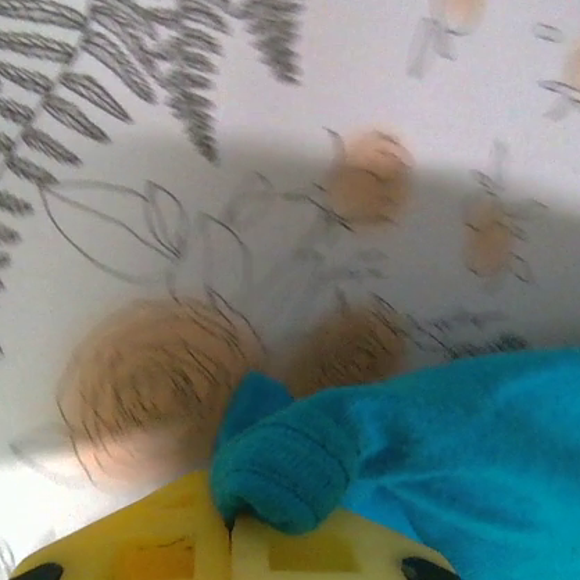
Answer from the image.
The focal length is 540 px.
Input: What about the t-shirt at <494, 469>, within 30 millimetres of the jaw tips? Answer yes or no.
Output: no
